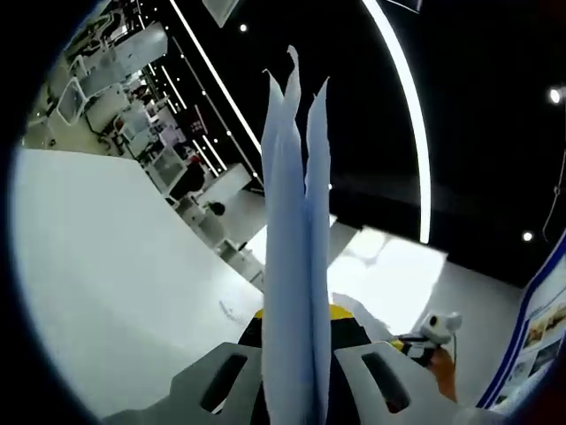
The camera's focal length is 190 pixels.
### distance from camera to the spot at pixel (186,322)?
18.5 centimetres

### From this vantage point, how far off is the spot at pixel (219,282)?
51.6 centimetres

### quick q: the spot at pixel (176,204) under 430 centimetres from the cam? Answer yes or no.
Yes

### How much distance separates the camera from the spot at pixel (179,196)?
185.9 centimetres

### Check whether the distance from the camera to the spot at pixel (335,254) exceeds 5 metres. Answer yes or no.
No

